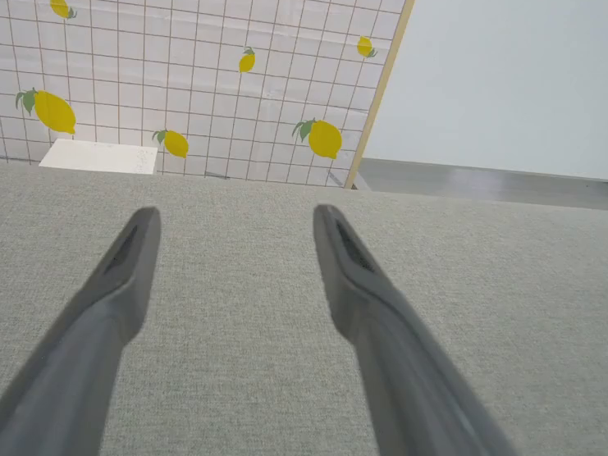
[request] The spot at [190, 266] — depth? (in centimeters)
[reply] 26.9
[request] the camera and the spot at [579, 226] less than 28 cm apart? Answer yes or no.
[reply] no
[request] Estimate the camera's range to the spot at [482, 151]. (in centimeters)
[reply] 128.5
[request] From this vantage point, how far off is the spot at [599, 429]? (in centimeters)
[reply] 25.3
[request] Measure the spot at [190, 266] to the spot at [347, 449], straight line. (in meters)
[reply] 0.140
